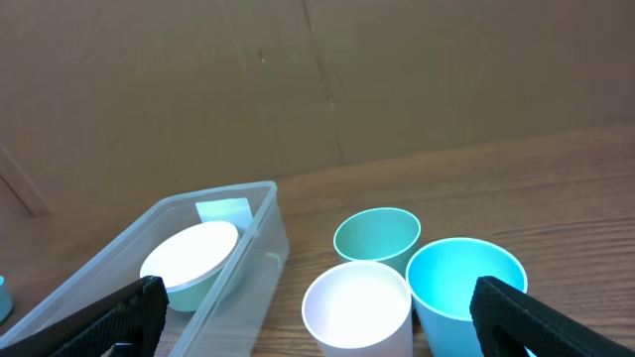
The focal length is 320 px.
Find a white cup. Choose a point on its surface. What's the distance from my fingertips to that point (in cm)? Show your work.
Where the fingertips would meet: at (313, 295), depth ≈ 9.5 cm
White cup: at (358, 298), depth ≈ 23.6 cm
Ahead = object depth - fingertip depth = 23.6 - 9.5 = 14.1 cm
Right of the fingertips ≈ 3.3 cm
Down from the fingertips ≈ 5.5 cm
Straight-line distance = √(ahead² + right² + down²) = √(14.1² + 3.3² + 5.5²) = 15.5 cm
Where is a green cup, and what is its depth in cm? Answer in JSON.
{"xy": [378, 234], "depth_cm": 32.6}
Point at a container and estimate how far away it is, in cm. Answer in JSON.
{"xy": [214, 331], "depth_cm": 24.8}
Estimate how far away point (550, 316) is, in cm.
6.8
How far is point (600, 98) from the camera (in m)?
0.510
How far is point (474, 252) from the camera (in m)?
0.245
